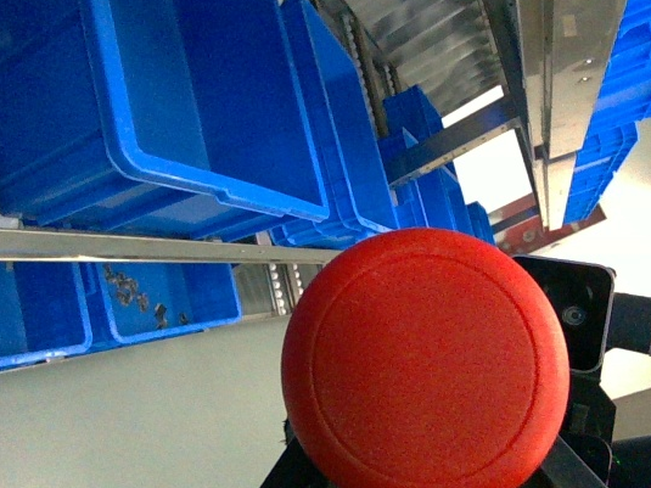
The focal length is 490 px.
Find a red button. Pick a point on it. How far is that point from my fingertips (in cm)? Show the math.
Where the fingertips would meet: at (409, 380), depth ≈ 10.2 cm
Red button: at (425, 370), depth ≈ 6.4 cm
Ahead = object depth − fingertip depth = 6.4 − 10.2 = -3.8 cm
Right of the fingertips ≈ -0.1 cm
Down from the fingertips ≈ -0.9 cm
Distance = √(ahead² + right² + down²) = √((-3.8)² + (-0.1)² + (-0.9)²) = 3.9 cm
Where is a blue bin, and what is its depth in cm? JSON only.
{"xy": [203, 151], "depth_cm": 67.7}
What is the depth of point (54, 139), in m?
0.36
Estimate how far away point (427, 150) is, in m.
1.01
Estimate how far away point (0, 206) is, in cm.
39.2
